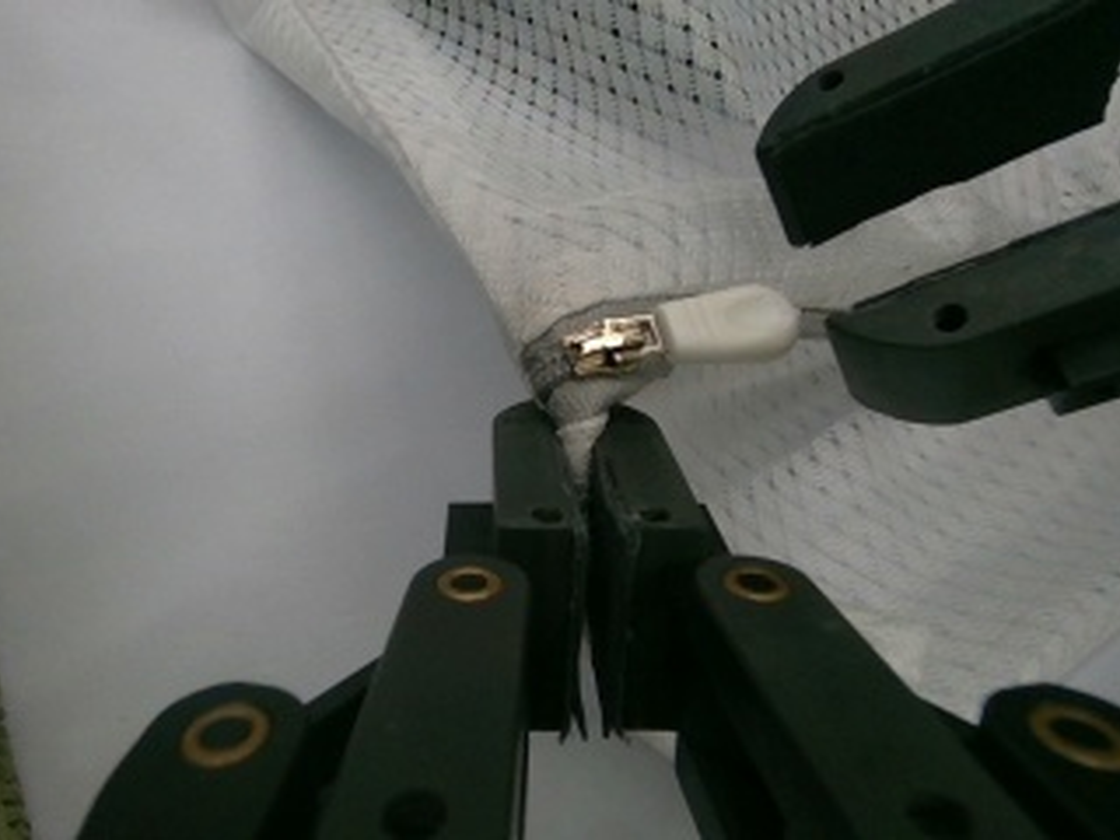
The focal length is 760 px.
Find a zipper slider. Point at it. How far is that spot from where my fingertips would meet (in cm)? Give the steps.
Where the fingertips would meet: at (555, 471), depth ~ 11.4 cm
Zipper slider: at (610, 348), depth ~ 8.5 cm
Forward = object depth - fingertip depth = 8.5 - 11.4 = -2.9 cm
Right of the fingertips ~ 0.4 cm
Down from the fingertips ~ -1.6 cm
Total distance = sqrt(forward**2 + right**2 + down**2) = sqrt((-2.9)**2 + 0.4**2 + (-1.6)**2) = 3.3 cm
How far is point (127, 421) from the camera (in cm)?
15.6
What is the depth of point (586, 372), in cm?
8.6
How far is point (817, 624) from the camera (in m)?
0.06
